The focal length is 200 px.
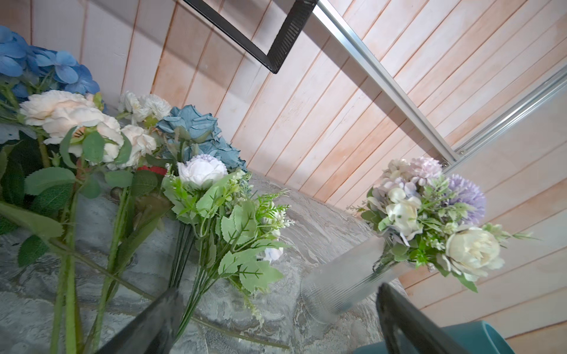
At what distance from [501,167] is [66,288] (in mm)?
1028

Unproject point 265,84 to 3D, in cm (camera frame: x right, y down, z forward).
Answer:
(-3.0, -22.1, 47.8)

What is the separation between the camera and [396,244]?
9.76 inches

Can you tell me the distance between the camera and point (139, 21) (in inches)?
14.46

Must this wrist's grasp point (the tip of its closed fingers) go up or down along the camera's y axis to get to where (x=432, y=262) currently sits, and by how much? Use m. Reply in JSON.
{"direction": "down", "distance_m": 0.033}

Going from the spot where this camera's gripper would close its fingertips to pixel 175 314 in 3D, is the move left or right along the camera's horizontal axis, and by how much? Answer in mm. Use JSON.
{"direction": "left", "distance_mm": 45}

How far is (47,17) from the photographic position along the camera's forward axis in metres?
0.341

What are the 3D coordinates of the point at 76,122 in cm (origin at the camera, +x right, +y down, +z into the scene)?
(-25.5, -7.2, 25.0)

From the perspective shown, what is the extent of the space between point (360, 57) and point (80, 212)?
1.842ft

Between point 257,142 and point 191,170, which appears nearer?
point 191,170

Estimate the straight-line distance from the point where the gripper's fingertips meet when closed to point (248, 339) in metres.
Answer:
0.234

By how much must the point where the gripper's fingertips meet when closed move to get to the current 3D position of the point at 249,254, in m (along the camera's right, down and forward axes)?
(-0.038, 0.041, 0.177)

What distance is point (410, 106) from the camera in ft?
1.737

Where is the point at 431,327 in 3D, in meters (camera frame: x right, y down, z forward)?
(0.051, 0.045, 0.066)

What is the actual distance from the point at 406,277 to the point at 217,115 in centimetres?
84.1

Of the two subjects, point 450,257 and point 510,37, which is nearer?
point 450,257

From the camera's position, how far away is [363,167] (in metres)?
0.705

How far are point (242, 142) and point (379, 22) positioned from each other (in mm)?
415

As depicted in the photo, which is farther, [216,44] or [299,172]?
[299,172]

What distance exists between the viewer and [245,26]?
402 millimetres

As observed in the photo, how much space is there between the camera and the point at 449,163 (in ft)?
2.341

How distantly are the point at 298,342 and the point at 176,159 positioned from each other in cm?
34.6

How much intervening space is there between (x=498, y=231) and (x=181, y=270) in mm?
401

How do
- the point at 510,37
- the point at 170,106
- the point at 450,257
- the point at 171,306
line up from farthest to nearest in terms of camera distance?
1. the point at 510,37
2. the point at 170,106
3. the point at 450,257
4. the point at 171,306

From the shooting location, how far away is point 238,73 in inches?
17.82

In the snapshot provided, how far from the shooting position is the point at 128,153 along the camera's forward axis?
30.4 cm

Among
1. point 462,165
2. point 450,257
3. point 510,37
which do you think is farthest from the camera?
point 462,165
